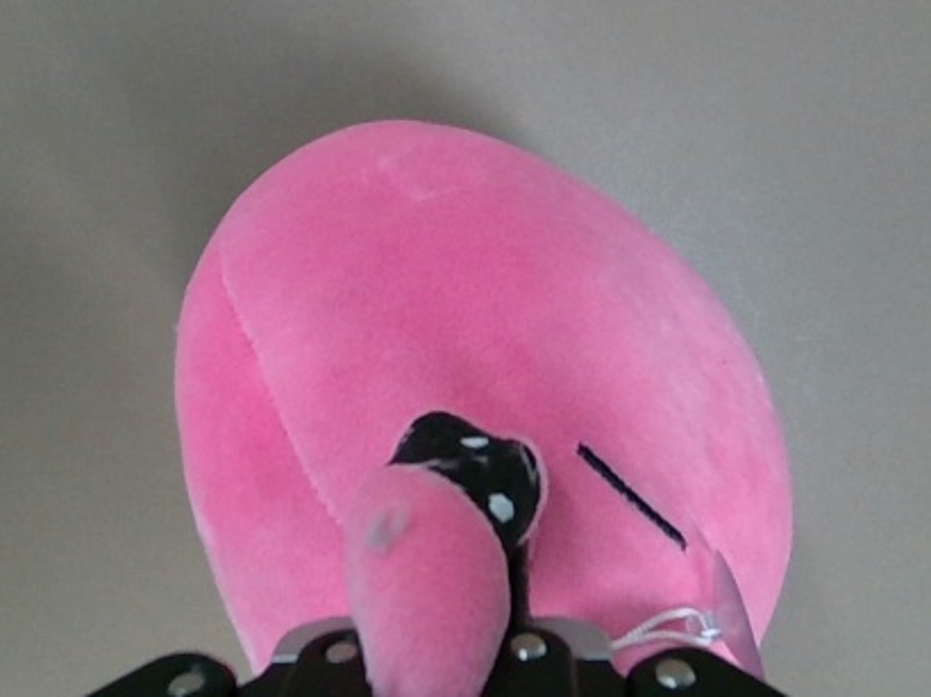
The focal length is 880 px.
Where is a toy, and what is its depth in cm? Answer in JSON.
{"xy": [434, 364], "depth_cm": 24.4}
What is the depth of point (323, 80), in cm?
34.8
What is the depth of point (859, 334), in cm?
35.4
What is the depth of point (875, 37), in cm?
34.4
